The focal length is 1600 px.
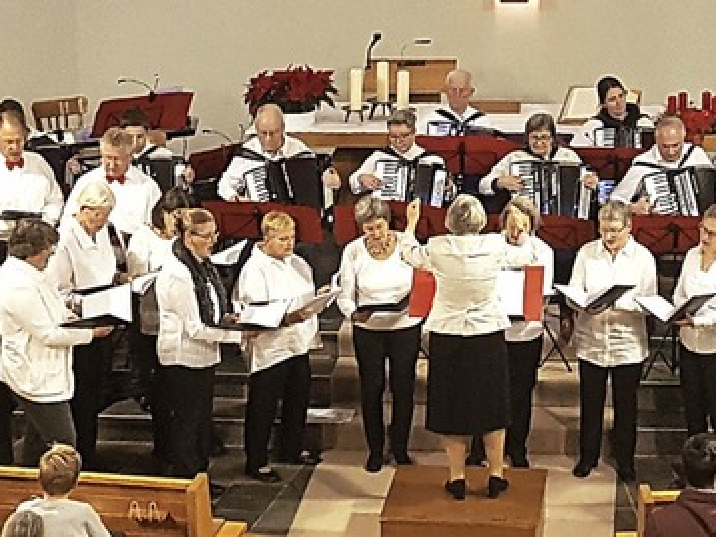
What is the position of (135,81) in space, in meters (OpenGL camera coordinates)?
(-1.97, 1.66, -14.38)

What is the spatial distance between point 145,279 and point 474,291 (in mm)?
1854

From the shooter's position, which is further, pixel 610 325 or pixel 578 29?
pixel 578 29

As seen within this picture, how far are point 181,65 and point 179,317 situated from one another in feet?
24.2

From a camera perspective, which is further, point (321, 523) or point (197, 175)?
point (197, 175)

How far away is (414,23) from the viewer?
1402 centimetres

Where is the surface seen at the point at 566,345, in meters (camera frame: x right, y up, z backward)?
(1.15, -0.43, -8.79)

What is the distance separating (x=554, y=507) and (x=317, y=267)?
275 centimetres

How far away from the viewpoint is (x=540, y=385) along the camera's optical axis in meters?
8.43

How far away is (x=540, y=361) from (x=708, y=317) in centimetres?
141

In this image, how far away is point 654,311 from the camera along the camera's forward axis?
284 inches

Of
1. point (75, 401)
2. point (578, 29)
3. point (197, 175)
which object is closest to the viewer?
point (75, 401)

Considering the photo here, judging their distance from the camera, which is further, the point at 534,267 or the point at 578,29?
the point at 578,29

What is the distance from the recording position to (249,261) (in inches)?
297

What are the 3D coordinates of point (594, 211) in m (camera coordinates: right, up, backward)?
(1.33, 0.32, -8.94)

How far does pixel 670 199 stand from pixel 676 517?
380cm

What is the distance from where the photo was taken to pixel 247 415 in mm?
7800

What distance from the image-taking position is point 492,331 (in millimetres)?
6658

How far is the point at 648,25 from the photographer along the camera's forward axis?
1377 centimetres

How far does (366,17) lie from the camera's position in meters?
14.0

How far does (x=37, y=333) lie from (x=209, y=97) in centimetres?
771

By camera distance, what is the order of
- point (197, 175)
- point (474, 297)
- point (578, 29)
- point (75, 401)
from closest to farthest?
point (474, 297)
point (75, 401)
point (197, 175)
point (578, 29)

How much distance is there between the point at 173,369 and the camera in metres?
7.42
